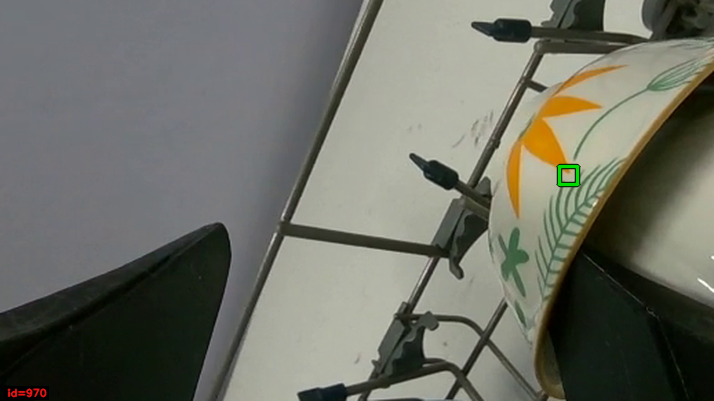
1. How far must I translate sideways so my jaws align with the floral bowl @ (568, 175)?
4.0 centimeters right
